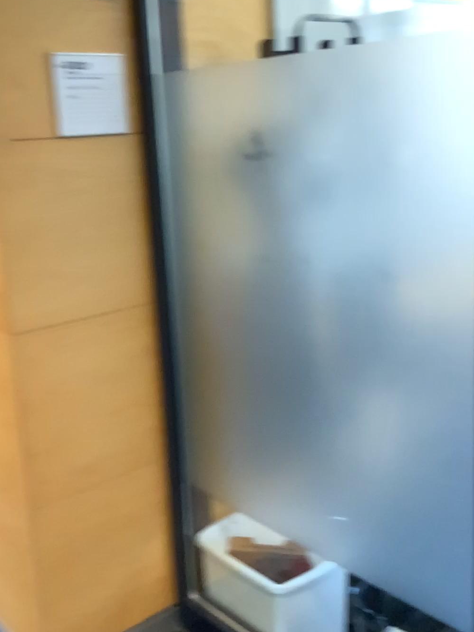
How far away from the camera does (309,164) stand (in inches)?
69.0

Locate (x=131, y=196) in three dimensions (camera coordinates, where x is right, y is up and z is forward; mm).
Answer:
(-298, 338, 2144)

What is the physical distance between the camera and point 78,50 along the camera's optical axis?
1.96 meters

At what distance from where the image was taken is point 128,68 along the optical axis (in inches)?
81.3

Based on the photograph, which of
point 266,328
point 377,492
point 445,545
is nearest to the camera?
point 445,545

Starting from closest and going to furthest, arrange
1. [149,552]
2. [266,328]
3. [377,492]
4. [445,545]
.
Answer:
[445,545] → [377,492] → [266,328] → [149,552]

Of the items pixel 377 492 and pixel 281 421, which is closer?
pixel 377 492

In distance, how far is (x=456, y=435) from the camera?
1.59 metres

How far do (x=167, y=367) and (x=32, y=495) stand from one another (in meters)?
0.53

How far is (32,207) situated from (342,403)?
0.93 metres

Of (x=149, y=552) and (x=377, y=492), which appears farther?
(x=149, y=552)

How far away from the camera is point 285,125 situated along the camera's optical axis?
179cm

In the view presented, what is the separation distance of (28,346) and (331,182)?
0.92 metres

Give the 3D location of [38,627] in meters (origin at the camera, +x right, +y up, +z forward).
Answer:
(-0.58, -0.91, 2.29)

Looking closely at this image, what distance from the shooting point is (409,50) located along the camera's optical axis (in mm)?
1476

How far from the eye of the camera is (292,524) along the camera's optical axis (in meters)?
2.08

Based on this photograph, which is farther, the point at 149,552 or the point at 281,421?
the point at 149,552

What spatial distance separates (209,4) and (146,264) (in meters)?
0.79

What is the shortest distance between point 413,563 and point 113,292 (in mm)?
1047

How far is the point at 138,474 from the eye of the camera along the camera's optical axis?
91.9 inches

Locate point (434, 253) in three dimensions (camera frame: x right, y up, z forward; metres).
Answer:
(0.40, 0.13, 1.54)

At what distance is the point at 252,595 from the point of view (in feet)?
7.75

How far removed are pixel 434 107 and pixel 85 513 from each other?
4.86 ft
